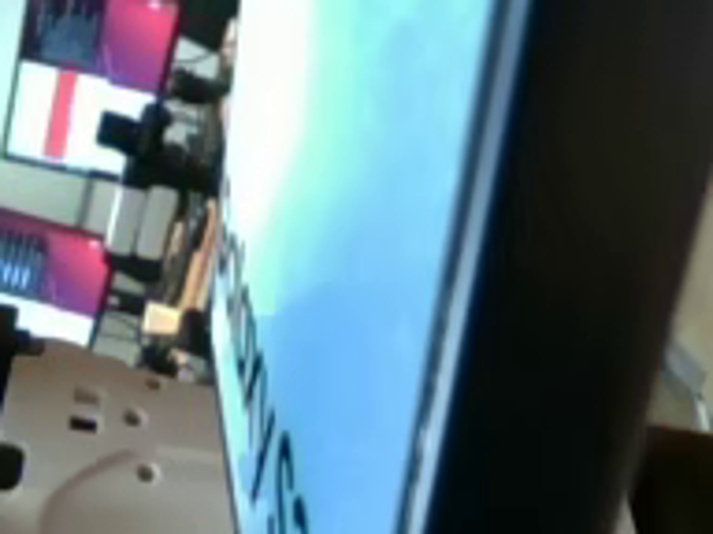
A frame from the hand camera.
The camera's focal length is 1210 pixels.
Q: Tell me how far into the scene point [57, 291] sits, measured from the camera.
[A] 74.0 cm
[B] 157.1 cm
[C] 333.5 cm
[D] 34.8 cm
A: C
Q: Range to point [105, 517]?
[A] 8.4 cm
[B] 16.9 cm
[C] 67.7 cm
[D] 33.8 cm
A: D
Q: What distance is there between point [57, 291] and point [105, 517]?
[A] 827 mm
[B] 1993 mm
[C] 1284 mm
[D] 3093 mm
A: D
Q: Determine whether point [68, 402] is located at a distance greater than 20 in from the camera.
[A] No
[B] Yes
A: A
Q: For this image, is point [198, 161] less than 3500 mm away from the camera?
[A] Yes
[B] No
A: A
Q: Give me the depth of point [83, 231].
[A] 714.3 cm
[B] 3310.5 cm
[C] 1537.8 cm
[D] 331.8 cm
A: D
